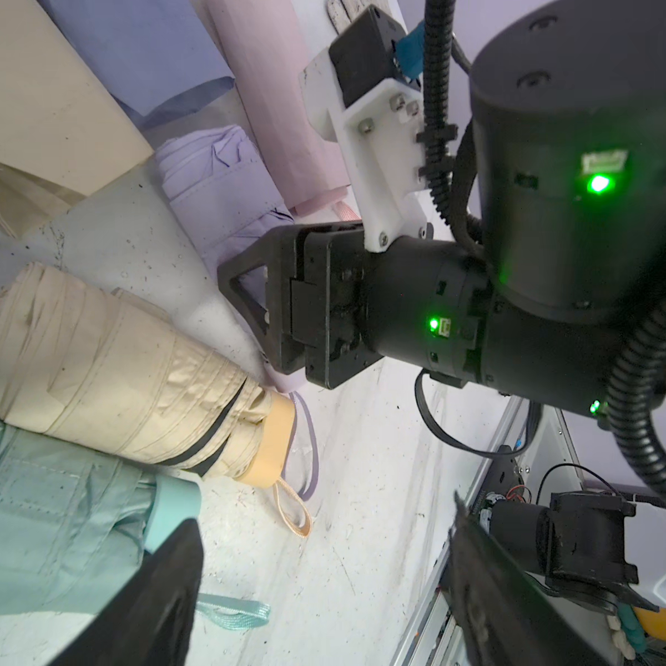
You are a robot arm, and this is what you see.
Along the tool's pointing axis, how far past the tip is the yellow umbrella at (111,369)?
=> 7.0 cm
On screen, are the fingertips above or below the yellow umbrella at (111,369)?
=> below
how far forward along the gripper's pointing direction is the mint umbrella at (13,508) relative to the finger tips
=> 2.8 cm
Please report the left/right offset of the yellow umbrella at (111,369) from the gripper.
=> 9.4 cm to the left
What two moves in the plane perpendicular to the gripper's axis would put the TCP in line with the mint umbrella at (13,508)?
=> 11.3 cm to the left and 2.4 cm down
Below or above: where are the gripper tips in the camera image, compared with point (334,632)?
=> above
